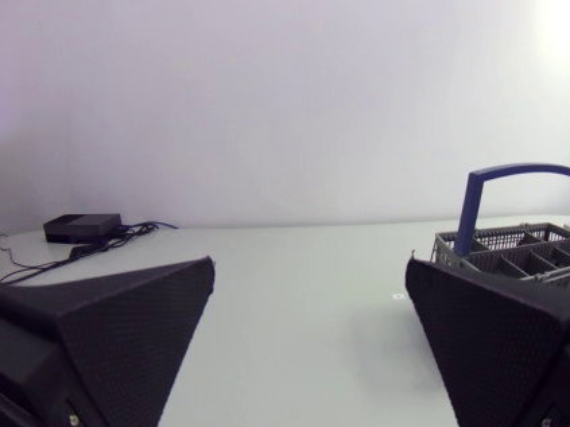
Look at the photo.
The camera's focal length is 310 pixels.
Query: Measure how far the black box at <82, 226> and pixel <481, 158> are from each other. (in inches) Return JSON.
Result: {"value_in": 44.5}
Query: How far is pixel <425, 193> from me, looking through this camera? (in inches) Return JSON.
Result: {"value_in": 30.8}
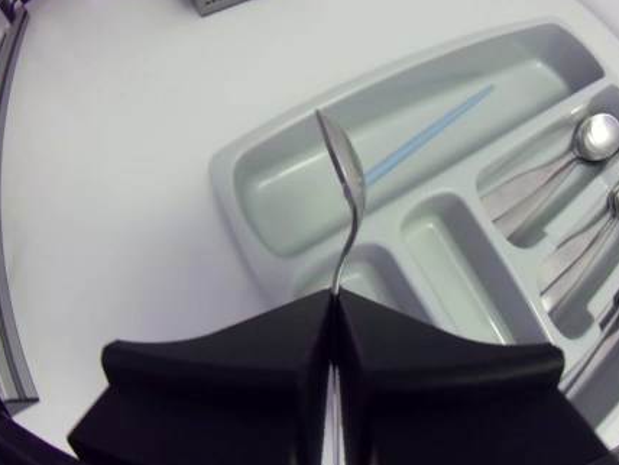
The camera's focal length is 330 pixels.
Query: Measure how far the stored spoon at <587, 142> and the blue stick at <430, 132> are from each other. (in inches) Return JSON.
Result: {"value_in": 6.2}
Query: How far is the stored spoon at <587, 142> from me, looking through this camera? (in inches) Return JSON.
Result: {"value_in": 8.1}
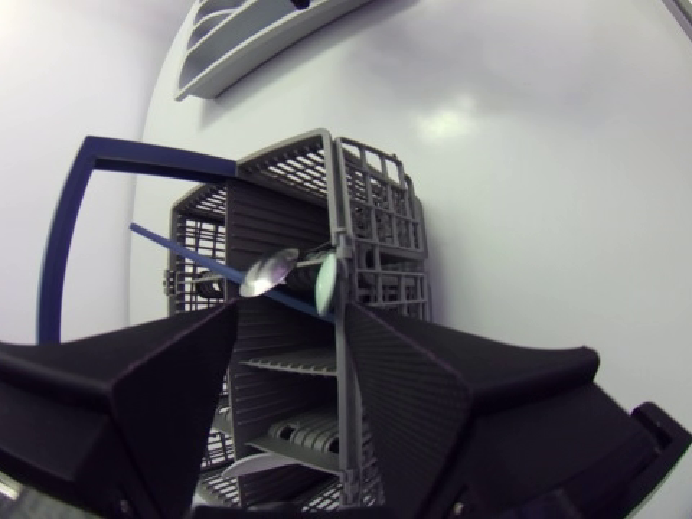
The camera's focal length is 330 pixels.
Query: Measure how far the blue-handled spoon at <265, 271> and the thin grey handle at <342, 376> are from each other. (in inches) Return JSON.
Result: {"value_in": 2.4}
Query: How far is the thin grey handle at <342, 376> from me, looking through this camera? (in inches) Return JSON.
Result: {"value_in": 4.9}
